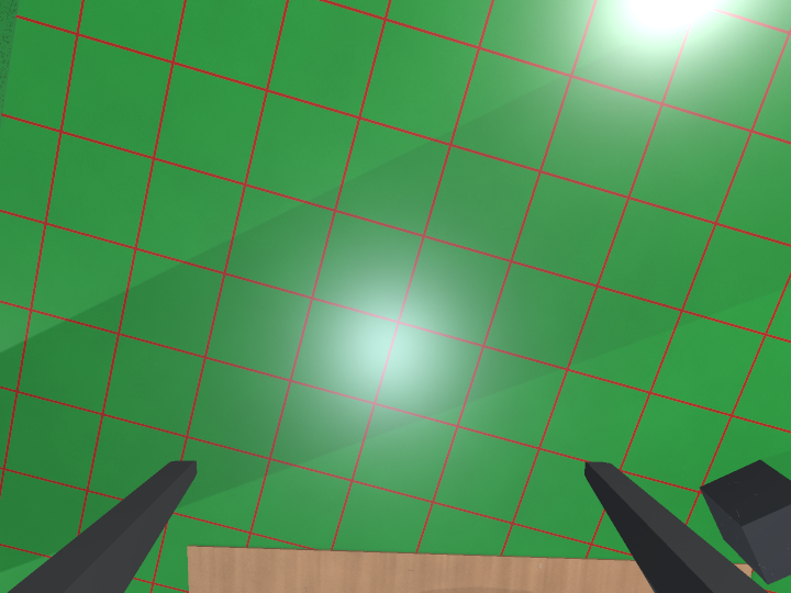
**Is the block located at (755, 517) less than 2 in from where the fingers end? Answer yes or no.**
no

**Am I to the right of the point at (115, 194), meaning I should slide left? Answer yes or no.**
yes

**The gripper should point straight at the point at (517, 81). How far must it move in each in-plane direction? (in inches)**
right: 1.9, up: 4.6

